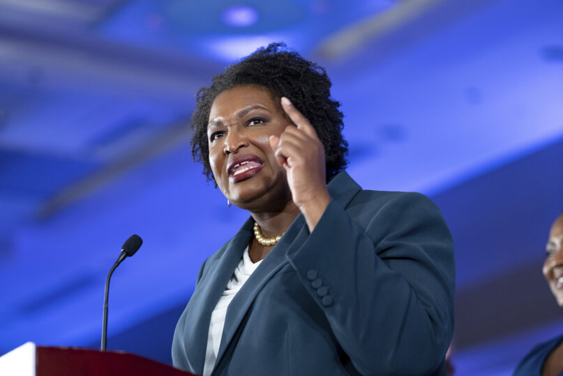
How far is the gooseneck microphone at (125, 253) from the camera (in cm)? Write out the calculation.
Edge pixels: (139, 236), (100, 350)
Actual size across the view ≈ 15.4 cm
Apparent size = √((139 − 100)² + (350 − 236)²) = 120 px
Focal length ≈ 3600 px
Depth = focal length × actual size ÷ apparent size = 3600 × 15.4 ÷ 120 = 462.0 cm
